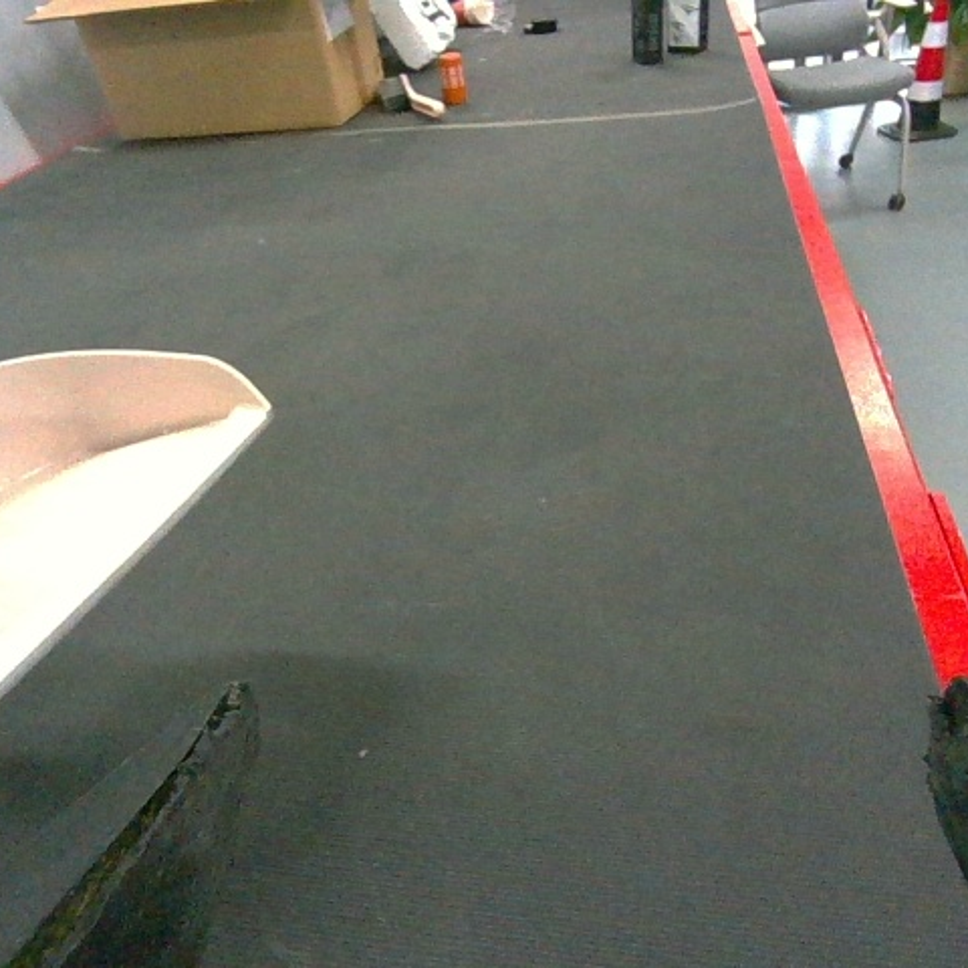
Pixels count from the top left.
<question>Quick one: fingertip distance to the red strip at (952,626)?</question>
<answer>40.4 centimetres.</answer>
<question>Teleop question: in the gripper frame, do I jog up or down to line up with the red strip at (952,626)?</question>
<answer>Down.</answer>
